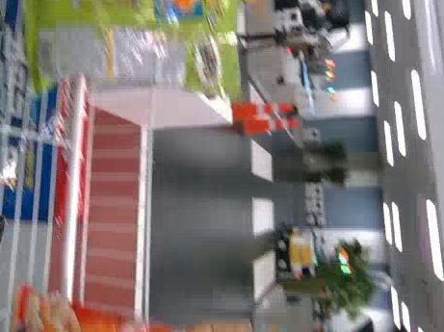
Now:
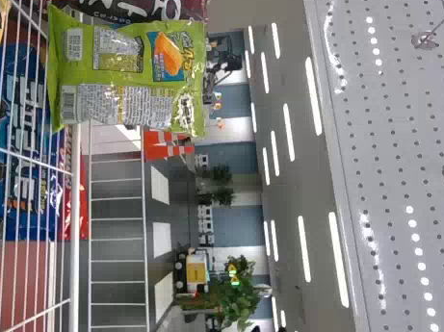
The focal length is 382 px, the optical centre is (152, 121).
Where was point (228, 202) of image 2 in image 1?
[342, 182]
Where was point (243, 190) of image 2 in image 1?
[360, 169]
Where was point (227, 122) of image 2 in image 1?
[343, 95]
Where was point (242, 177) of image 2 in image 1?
[359, 155]
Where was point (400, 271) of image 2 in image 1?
out of view
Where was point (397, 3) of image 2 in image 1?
out of view
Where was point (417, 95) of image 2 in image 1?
out of view
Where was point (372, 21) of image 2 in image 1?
out of view
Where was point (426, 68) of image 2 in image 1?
out of view
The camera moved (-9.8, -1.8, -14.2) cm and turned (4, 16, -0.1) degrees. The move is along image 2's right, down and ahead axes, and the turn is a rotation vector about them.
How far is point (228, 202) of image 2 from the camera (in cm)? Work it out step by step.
Same point in image 1: (342, 182)
Lens distortion: small
Without the rotation = (342, 182) rotated by (-4, -16, 0.1) degrees = (224, 203)
Parallax in x = 224 - 228 = -4 px, too small to triangulate
Estimated depth ≈ 743.7 cm
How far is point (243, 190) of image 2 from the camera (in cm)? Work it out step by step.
Same point in image 1: (360, 169)
Lens distortion: small
Without the rotation = (360, 169) rotated by (-4, -16, 0.1) degrees = (238, 191)
Parallax in x = 238 - 243 = -5 px, too small to triangulate
Estimated depth ≈ 738.8 cm
